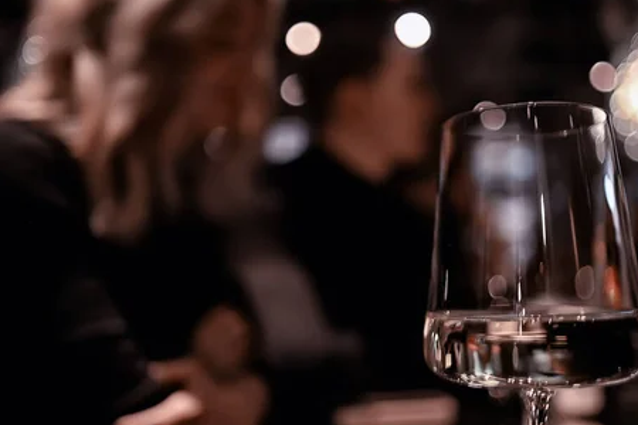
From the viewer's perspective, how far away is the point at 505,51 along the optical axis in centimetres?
224

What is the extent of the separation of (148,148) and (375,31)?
1312 mm

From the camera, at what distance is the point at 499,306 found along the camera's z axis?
43 centimetres

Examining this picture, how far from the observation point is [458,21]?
7.32ft

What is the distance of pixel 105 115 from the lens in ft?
2.69

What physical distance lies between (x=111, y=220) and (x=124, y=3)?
223 mm

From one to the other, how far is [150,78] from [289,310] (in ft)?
3.03

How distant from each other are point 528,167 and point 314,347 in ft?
4.28

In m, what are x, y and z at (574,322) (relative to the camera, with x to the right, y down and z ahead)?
(0.13, 0.05, 0.41)

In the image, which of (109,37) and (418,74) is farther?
(418,74)

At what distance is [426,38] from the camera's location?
2269 mm

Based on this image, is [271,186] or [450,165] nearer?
[450,165]

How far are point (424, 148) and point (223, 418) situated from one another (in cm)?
137

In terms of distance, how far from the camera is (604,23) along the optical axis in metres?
2.15

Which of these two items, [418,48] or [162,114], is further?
[418,48]

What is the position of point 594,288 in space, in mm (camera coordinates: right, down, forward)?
(144, 40, 428)

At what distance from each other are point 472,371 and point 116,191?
0.56m

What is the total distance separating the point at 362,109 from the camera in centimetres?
228

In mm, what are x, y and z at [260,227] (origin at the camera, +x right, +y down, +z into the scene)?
(-125, 32, 1778)

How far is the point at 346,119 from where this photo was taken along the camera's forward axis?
87.9 inches

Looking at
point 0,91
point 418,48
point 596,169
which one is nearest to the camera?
point 596,169

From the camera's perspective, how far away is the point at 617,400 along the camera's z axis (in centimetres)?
94

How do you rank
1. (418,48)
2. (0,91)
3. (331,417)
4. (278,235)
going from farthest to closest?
(418,48), (278,235), (331,417), (0,91)
